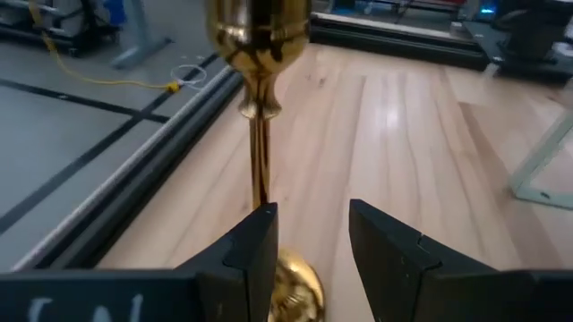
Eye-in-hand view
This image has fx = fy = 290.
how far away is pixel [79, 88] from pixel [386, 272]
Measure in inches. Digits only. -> 98.2
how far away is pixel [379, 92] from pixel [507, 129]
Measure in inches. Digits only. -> 5.6
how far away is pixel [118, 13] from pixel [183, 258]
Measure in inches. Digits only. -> 131.7
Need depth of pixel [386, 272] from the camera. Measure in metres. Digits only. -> 0.074
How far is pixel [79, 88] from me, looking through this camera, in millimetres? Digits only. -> 1999
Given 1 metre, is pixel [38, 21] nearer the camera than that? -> no
